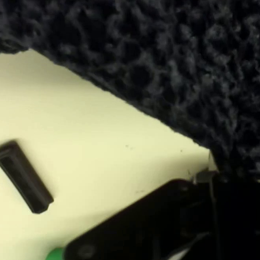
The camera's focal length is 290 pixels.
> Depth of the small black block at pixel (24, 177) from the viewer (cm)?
~25.7 centimeters.
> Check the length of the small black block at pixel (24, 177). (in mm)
~71 millimeters.
